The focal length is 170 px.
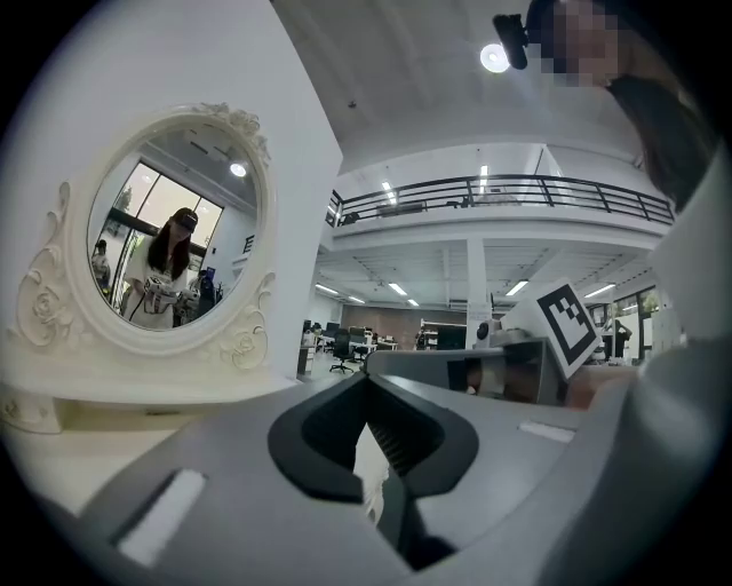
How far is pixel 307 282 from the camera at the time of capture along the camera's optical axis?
72.1 centimetres

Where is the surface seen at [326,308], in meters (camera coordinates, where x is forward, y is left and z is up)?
(5.439, 1.261, -0.559)

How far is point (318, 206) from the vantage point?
77.0 centimetres

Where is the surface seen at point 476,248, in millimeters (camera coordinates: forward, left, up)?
(2127, -1536, 587)

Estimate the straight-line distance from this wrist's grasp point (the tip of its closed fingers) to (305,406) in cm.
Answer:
5.7

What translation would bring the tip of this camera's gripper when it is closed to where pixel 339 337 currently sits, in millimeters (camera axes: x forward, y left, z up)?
(5190, 850, -1400)

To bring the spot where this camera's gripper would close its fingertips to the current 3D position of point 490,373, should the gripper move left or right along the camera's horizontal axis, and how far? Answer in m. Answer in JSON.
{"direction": "right", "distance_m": 0.079}

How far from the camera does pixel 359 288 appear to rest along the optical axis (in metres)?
5.107

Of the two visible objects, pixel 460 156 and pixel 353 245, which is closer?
pixel 353 245

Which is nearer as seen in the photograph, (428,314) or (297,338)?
(297,338)

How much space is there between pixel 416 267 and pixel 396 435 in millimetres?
4058

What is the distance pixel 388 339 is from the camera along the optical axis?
5.762m

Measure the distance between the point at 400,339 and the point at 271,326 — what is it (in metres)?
5.579

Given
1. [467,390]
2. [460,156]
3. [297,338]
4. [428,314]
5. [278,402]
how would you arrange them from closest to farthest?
1. [278,402]
2. [467,390]
3. [297,338]
4. [460,156]
5. [428,314]

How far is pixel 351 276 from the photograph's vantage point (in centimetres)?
483.3

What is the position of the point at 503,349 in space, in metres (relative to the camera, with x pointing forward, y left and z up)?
(0.097, -0.095, -0.040)

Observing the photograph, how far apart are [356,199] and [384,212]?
2.807ft

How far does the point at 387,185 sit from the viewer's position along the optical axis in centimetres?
443.9

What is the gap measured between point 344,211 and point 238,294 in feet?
12.376

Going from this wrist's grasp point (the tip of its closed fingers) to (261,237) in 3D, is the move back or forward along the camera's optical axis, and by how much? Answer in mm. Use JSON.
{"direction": "forward", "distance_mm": 374}

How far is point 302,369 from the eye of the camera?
144.30 inches

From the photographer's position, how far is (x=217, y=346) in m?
0.365

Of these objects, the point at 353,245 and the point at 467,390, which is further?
the point at 353,245

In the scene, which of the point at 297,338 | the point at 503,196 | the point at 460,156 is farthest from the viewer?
the point at 460,156

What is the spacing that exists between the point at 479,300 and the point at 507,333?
2255 millimetres

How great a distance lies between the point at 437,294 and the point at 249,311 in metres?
5.231

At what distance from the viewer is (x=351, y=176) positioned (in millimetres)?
4730
